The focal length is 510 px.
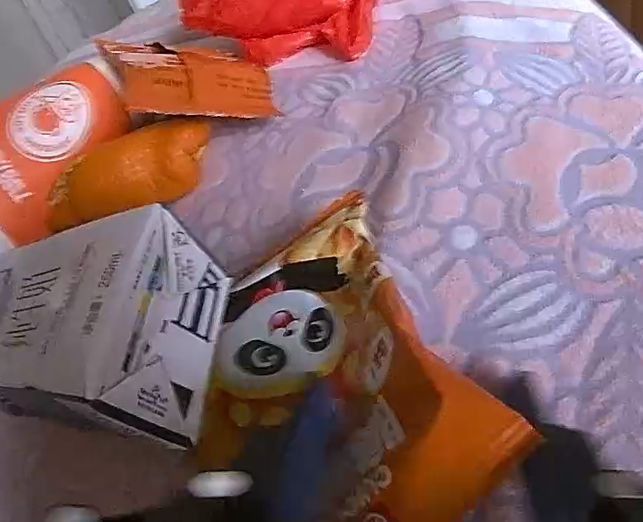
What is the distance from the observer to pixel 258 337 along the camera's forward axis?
14.8 centimetres

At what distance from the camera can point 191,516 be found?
0.249ft

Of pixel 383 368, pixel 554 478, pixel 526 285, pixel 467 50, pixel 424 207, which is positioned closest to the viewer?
pixel 554 478

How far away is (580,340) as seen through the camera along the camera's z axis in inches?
4.74

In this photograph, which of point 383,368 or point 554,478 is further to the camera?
point 383,368

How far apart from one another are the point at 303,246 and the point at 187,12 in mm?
186

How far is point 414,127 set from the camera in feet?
0.60

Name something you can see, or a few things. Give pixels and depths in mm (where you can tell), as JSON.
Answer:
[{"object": "patterned pink tablecloth", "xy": [548, 160], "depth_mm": 158}, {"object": "orange fruit", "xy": [134, 172], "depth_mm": 205}, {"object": "white milk carton", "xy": [93, 333]}, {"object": "orange wrapper", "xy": [192, 85], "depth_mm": 210}, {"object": "orange panda snack bag", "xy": [341, 391], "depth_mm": 122}]

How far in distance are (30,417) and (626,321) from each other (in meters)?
0.22

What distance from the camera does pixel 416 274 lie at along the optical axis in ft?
0.48

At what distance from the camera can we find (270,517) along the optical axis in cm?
7.9

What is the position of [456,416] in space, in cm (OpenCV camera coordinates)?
(2.5, 2.9, 9.0)

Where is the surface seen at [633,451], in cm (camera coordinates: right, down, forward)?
(7.3, 4.7, 10.0)

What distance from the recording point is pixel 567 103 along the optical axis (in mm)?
170

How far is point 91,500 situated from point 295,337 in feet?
0.30

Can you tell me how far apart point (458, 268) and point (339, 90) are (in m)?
0.12

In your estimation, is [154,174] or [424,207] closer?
[424,207]

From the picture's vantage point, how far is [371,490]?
93 millimetres
